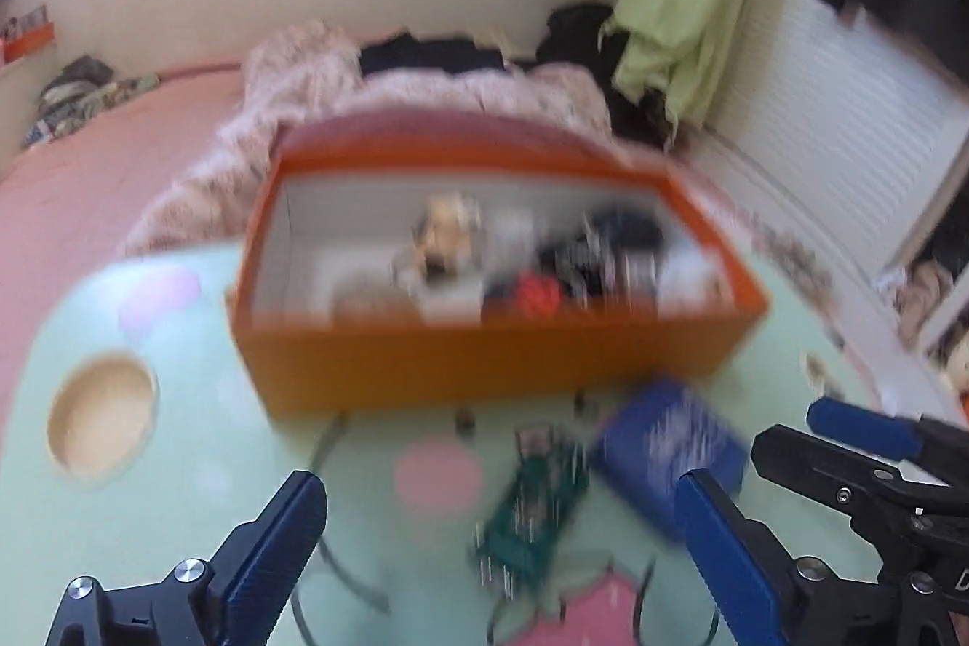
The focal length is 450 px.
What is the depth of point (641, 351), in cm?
19.1
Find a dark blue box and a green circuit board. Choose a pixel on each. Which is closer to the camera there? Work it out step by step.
Dark blue box: at (668, 451), depth: about 18.2 cm
Green circuit board: at (537, 509), depth: about 15.9 cm
Compare the depths: 15.9 < 18.2
Closer: green circuit board
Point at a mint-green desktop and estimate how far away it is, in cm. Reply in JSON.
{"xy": [209, 436], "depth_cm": 16.6}
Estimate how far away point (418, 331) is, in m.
0.147
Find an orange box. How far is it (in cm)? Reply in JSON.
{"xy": [493, 358], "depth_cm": 16.9}
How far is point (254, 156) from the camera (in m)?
0.373
